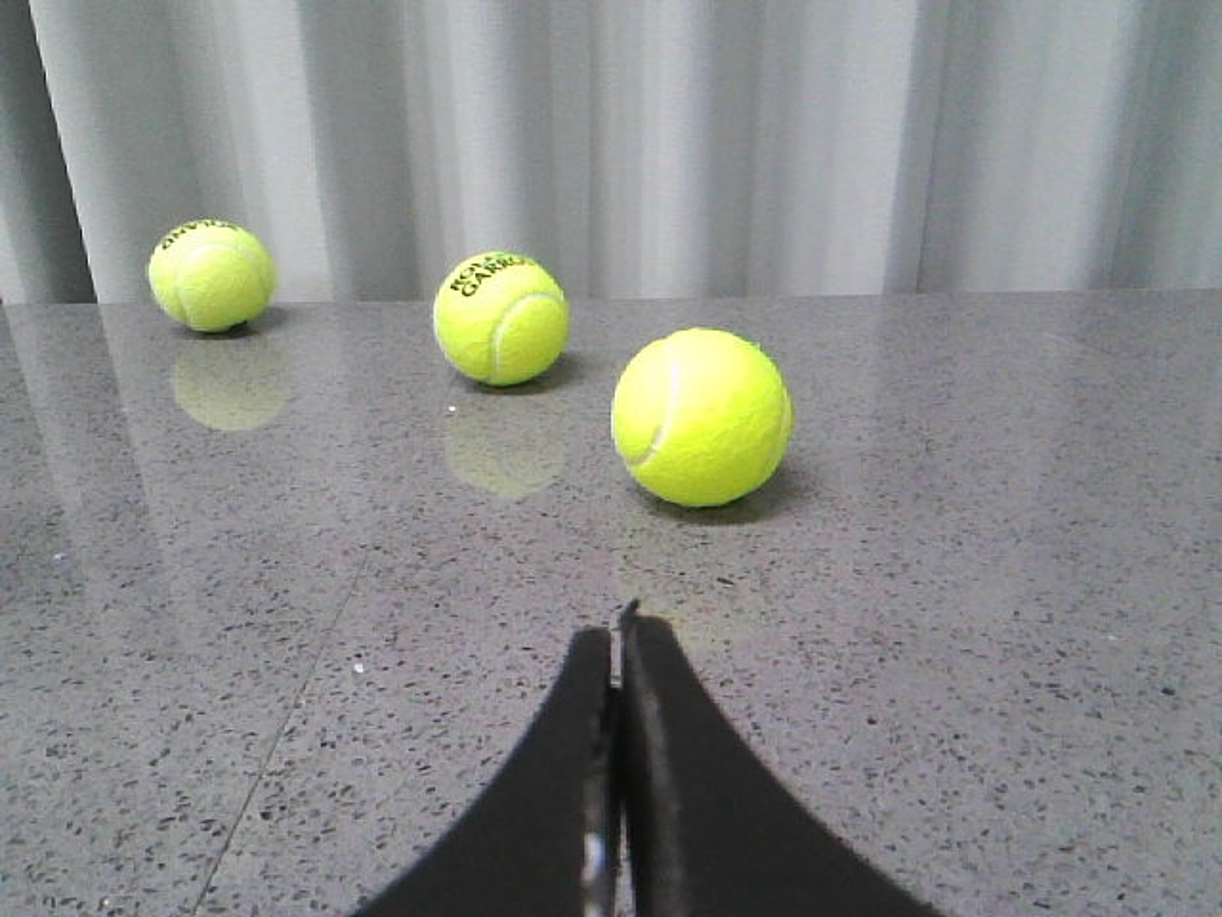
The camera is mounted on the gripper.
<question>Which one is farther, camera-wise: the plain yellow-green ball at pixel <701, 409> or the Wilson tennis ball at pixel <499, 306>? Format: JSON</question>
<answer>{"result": "Wilson tennis ball"}</answer>
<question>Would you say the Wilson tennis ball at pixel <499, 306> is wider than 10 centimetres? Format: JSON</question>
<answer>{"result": false}</answer>
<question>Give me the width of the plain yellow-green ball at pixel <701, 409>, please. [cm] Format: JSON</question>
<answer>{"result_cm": 6.5}</answer>
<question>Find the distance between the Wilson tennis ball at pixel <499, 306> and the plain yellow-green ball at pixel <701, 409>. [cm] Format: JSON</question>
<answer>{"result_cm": 15.6}</answer>
